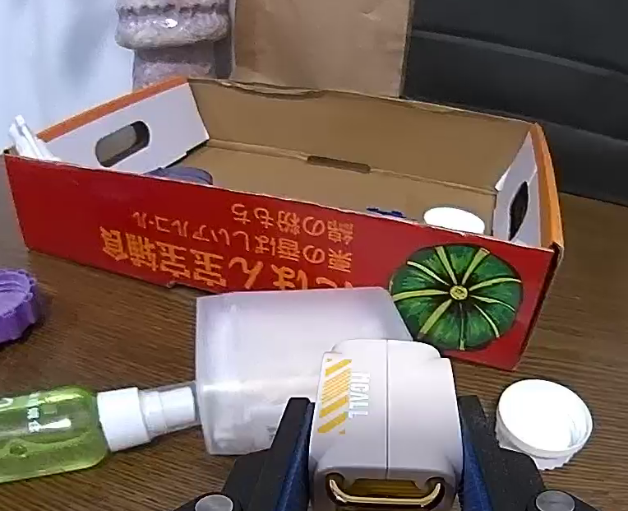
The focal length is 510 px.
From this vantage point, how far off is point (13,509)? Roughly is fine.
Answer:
about 15 centimetres
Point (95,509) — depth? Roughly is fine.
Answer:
about 16 centimetres
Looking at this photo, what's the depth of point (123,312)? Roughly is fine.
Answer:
about 26 centimetres
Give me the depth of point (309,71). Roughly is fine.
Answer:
about 50 centimetres
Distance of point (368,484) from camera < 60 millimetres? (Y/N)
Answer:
N
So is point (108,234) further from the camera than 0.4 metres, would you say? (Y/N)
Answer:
N
